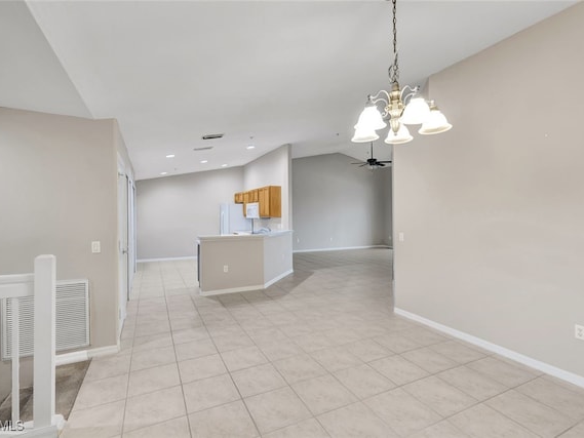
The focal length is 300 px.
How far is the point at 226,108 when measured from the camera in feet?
12.1

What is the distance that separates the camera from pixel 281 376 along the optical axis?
8.18ft

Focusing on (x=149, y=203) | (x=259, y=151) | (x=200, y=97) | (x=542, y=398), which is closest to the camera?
(x=542, y=398)

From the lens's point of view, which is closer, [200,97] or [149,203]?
[200,97]

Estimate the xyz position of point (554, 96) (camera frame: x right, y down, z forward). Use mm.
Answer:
(2114, -984, 2478)

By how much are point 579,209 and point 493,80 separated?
1.39 meters

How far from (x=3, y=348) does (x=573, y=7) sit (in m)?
5.62

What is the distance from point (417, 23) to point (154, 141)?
3903 mm

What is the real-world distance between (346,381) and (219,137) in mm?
4265

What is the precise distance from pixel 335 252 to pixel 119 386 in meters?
8.38

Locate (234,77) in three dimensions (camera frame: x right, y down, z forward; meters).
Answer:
(-0.56, -1.37, 2.85)

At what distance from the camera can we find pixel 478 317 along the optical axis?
3.07 metres

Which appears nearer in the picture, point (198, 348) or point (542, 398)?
point (542, 398)

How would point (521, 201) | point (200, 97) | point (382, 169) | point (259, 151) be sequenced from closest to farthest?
point (521, 201), point (200, 97), point (259, 151), point (382, 169)

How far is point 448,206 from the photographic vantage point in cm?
335

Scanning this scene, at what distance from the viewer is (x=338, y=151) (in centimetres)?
1009

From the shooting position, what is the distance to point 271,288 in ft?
18.0

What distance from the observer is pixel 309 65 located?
2.85 m

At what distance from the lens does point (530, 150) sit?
8.67 feet

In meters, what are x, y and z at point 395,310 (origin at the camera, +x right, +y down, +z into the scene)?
(1.40, 1.24, 4.07)

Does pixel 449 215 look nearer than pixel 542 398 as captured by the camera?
No

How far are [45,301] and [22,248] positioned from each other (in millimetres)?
1594

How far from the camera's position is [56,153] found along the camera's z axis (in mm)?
2879
